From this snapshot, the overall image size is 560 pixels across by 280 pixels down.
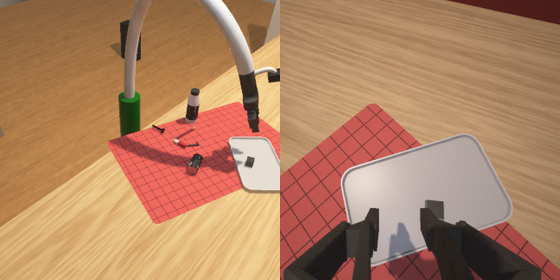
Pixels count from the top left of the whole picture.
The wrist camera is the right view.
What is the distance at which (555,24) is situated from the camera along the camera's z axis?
0.452 metres

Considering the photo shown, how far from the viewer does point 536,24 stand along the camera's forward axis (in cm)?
44.7

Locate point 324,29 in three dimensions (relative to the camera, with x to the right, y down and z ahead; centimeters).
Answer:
(-23.6, -27.0, 37.5)

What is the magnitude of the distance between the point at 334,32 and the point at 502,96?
1.302 feet

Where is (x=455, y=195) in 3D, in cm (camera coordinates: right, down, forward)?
(4.8, 8.5, 27.0)

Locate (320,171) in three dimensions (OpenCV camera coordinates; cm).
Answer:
(-17.0, 5.3, 25.2)

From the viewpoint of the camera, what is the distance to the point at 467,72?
1.219 feet

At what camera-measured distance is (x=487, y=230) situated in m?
0.262

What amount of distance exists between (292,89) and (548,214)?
0.494m

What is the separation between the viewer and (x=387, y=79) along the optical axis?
1.118 feet

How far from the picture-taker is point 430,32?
1.329ft

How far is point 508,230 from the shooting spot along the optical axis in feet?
0.876

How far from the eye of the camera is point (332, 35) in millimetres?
371

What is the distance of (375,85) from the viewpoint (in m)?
0.332
